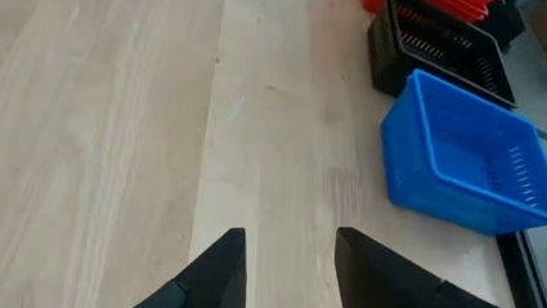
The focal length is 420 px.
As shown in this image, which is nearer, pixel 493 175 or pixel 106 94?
pixel 106 94

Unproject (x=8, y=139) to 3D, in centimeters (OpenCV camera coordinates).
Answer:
(-15.5, -0.8, 23.5)

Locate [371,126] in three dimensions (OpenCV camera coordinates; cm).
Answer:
(9.3, -2.5, 40.5)

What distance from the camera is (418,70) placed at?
0.370 metres

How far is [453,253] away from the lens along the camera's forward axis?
14.40 inches

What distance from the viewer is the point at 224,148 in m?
0.308

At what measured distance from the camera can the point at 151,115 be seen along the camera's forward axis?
292 millimetres

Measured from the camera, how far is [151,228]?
0.817 ft

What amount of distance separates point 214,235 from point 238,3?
243mm

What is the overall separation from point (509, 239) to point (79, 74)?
0.394 meters

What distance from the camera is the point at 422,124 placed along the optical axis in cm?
33.0

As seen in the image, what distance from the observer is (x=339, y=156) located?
36.2 cm

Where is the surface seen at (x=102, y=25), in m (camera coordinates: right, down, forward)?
(-0.130, -0.098, 0.314)

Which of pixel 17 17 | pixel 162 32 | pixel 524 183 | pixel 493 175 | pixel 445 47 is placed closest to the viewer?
pixel 17 17

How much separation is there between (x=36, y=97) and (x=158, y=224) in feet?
0.370

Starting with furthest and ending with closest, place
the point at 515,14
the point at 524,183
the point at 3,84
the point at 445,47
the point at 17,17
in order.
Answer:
the point at 515,14 > the point at 445,47 > the point at 524,183 > the point at 17,17 > the point at 3,84

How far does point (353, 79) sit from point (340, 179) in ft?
0.427

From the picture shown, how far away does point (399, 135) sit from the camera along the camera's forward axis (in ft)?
1.203

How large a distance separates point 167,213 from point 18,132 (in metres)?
0.101

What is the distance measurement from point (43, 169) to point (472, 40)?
472 mm

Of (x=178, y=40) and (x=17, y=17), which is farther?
(x=178, y=40)

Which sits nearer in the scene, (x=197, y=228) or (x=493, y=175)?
(x=197, y=228)

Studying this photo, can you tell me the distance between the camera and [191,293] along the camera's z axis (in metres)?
0.067
